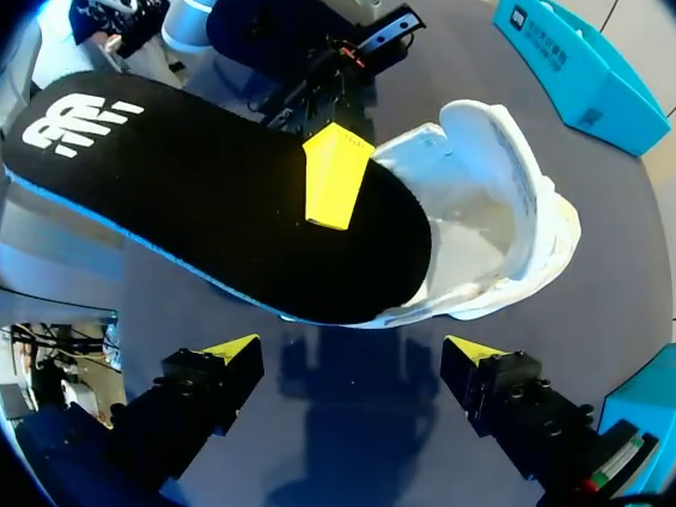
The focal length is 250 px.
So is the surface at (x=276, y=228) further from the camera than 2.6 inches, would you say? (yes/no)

Yes.

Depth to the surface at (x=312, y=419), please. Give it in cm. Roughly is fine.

Roughly 19 centimeters.

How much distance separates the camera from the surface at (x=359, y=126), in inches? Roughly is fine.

Roughly 4 inches.

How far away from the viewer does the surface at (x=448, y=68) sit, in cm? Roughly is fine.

The depth is 27 centimeters.

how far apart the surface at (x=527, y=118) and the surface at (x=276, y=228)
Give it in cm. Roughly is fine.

Best guess: 36 centimeters.

